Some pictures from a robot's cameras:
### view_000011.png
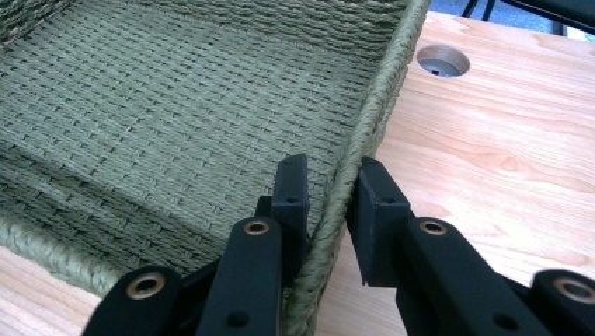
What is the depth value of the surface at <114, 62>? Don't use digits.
Twenty-nine centimetres
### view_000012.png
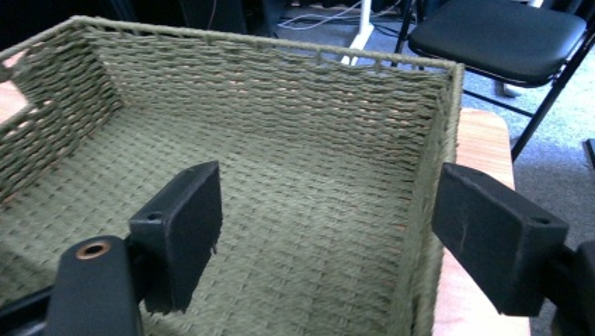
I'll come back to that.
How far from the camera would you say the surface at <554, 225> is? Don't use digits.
Seven centimetres
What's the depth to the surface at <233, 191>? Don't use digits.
Thirty centimetres
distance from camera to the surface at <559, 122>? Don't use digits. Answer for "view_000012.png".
One hundred twenty centimetres
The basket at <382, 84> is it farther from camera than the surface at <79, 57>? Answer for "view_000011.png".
No
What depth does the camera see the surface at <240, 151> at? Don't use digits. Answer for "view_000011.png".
Twenty-three centimetres
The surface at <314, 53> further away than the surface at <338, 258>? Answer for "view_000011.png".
Yes
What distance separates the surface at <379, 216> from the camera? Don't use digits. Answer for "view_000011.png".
Eight centimetres
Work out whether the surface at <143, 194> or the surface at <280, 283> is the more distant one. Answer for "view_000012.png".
The surface at <143, 194>
